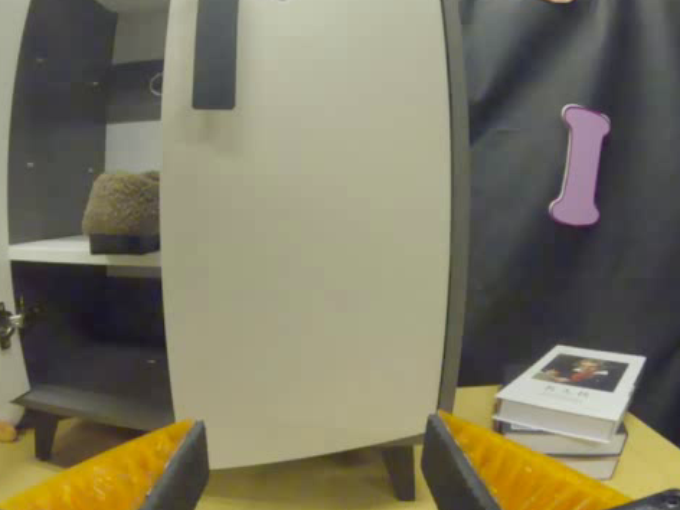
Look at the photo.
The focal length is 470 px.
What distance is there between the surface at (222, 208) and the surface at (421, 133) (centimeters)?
18.5 cm
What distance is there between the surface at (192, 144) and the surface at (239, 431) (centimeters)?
27.7 cm
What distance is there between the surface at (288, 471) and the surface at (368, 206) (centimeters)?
38.4 cm
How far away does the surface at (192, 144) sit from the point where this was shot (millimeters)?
334 mm
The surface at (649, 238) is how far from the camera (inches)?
35.1 in
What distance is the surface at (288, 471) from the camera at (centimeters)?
51.3 cm
